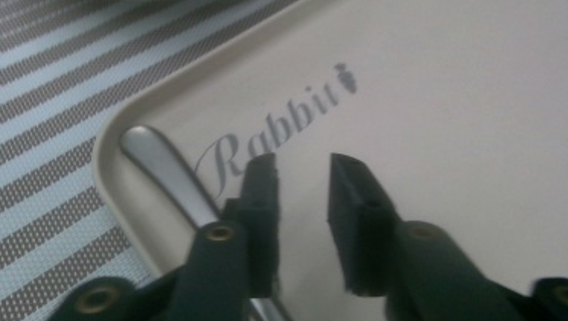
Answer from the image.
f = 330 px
**I'd like the distance from the camera to the spot at (527, 6). A rough figure will do. Answer in a sentence.**
That's 21 cm.

**How far does the spot at (2, 73) lie from the point of view of this shot? A rough figure will do. Answer in a sentence.**
That's 16 cm.

**I want to know how far the spot at (2, 73) is from the spot at (527, 6). A rough figure will do. Tell me briefly.**
Roughly 30 cm.

**Less than 20 cm from the camera: is that where the spot at (284, 78) is? Return a boolean.**
true

**The spot at (370, 122) — depth? A rough figure will do. Answer in a sentence.**
The spot at (370, 122) sits about 16 cm away.

**What's the distance between the spot at (284, 78) and the spot at (370, 122)? A rough figure will do. Tell me briefly.**
~5 cm

**What's the camera's distance to the spot at (468, 190)? A rough figure will do. Answer in a sentence.**
It's 15 cm away.

**how far away is the spot at (468, 190) from the spot at (55, 206)
A rough figure will do. Tell me briefly.**
Roughly 18 cm in a straight line.

